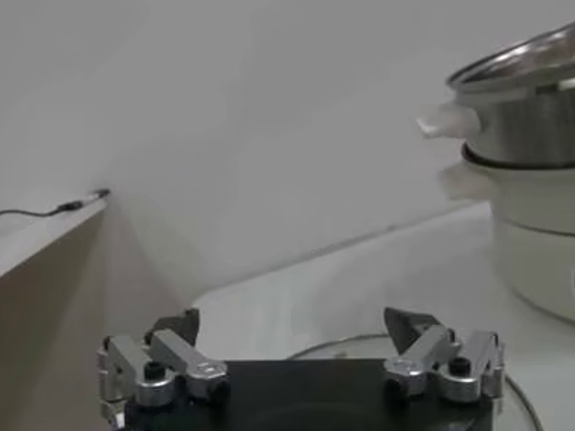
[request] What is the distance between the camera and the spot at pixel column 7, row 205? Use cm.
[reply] 77.0 cm
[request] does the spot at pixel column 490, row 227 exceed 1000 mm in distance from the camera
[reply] No
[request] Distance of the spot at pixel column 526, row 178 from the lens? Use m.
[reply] 0.364 m
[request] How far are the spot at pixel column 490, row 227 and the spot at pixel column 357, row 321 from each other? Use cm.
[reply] 25.0 cm
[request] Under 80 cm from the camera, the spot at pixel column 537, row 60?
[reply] Yes
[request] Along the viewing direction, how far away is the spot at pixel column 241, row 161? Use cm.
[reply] 73.9 cm
